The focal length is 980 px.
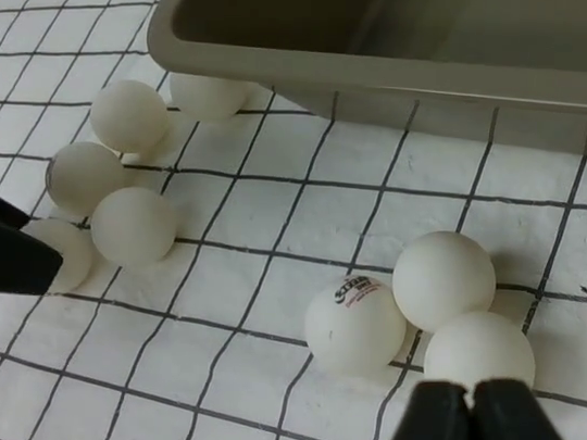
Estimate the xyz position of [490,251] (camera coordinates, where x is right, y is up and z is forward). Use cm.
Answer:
(8.1, -1.3, 39.9)

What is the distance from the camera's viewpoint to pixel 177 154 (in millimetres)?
551

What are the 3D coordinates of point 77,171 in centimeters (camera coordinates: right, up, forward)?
(-11.1, 2.6, 53.7)

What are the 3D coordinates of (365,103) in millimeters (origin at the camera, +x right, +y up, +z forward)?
(32, 52, 439)

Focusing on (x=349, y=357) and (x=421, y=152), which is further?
(x=421, y=152)

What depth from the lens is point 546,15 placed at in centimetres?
44.8

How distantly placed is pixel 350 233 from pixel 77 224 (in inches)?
7.40

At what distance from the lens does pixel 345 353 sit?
38.1cm

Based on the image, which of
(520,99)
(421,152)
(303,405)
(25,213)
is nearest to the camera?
(520,99)

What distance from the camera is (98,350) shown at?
506mm

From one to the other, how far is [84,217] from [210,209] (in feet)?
0.300

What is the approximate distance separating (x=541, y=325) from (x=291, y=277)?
0.427 feet

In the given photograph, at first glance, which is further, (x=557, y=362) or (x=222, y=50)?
(x=222, y=50)

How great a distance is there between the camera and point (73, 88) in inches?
25.50

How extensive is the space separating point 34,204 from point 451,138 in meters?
0.275

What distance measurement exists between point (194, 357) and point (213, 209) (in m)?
0.083

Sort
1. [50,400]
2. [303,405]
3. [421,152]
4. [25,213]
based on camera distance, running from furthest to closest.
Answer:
[25,213]
[50,400]
[421,152]
[303,405]

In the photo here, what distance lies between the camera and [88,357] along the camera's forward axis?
19.92 inches

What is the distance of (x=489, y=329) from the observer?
1.124 ft

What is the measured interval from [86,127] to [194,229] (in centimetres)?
14.0

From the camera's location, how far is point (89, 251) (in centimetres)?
53.3

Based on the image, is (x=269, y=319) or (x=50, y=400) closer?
(x=269, y=319)

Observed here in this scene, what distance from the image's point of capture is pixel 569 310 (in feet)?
1.196
